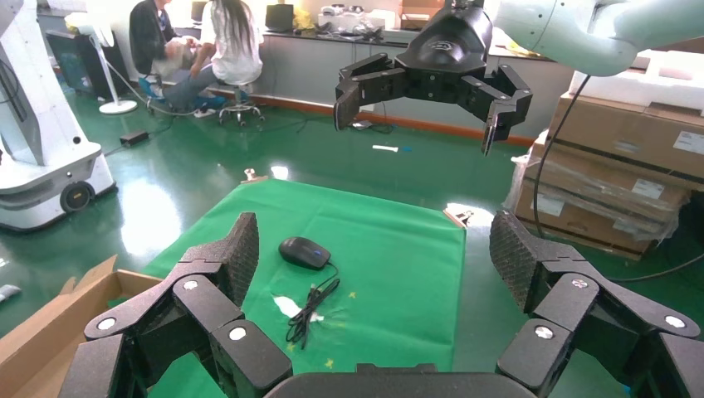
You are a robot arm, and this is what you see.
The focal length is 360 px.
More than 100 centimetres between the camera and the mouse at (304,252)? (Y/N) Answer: N
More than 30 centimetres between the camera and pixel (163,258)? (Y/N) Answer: Y
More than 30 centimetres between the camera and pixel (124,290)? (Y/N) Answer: Y
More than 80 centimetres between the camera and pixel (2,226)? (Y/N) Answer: Y
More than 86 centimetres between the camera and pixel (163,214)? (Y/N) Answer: Y
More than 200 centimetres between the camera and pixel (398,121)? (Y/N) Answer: Y
